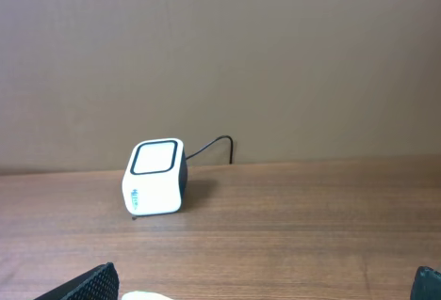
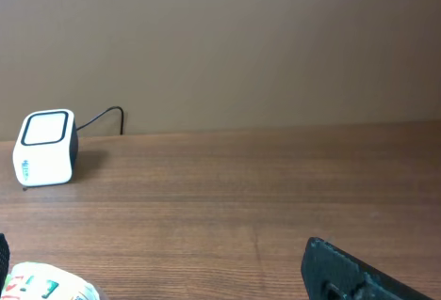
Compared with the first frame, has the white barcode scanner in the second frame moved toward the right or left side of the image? left
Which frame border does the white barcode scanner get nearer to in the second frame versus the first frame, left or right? left
